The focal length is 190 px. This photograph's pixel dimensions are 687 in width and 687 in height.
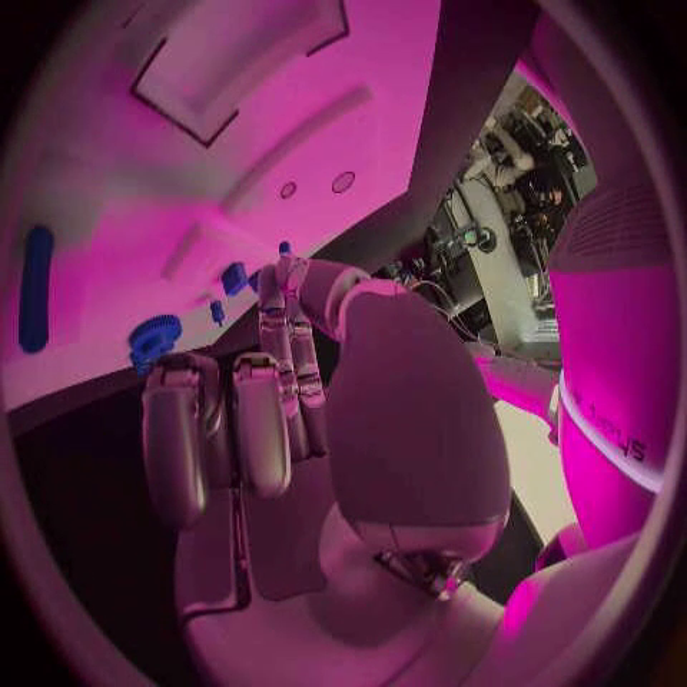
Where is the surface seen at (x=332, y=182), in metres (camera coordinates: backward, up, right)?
(-0.137, 0.106, -0.005)

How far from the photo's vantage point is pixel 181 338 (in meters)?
0.214

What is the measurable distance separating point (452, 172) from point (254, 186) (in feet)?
0.971

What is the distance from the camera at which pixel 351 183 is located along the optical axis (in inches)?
5.99

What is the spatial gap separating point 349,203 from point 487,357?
0.468 metres

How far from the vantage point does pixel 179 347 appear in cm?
23.1

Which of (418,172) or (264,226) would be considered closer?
(264,226)

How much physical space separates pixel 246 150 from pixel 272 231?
3.04 inches

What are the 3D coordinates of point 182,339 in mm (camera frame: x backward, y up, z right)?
(-222, 3, -224)

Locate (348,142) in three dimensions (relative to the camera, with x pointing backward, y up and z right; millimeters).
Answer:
(-107, 113, 7)

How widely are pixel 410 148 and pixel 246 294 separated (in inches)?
9.44

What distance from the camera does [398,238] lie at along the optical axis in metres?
0.411

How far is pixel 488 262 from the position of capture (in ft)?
6.299

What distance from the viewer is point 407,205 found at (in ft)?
0.868

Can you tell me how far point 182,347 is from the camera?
24.0cm

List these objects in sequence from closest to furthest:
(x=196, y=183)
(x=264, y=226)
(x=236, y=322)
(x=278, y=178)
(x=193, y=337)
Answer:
1. (x=196, y=183)
2. (x=278, y=178)
3. (x=264, y=226)
4. (x=193, y=337)
5. (x=236, y=322)

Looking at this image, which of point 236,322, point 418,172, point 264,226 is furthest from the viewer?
point 236,322

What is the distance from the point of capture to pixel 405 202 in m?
0.253

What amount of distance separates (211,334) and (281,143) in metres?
0.281

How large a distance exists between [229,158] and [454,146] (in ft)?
0.805

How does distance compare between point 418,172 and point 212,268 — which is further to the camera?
point 418,172

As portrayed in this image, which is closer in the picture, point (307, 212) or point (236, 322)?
point (307, 212)

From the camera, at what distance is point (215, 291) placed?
0.178m
